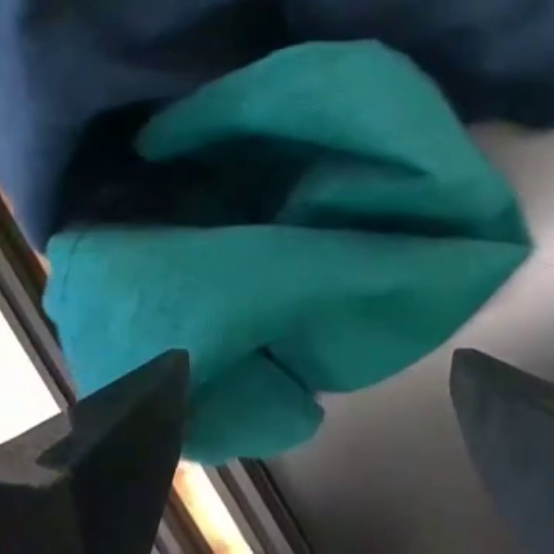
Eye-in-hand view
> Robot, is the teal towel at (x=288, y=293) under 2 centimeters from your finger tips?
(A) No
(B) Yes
(A) No
